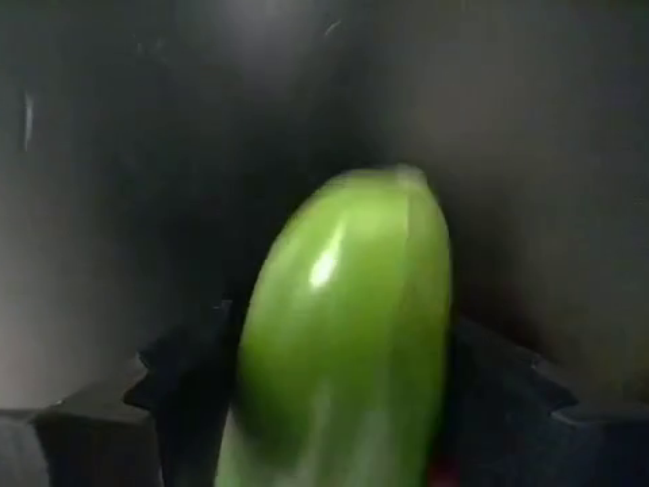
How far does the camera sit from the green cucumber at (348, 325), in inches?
3.1
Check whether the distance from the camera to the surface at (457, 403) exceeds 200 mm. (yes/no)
no
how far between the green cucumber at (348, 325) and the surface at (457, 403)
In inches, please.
1.1
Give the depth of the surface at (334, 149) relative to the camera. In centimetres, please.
10.8
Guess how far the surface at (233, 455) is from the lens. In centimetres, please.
8.8
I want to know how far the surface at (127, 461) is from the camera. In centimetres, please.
4.8
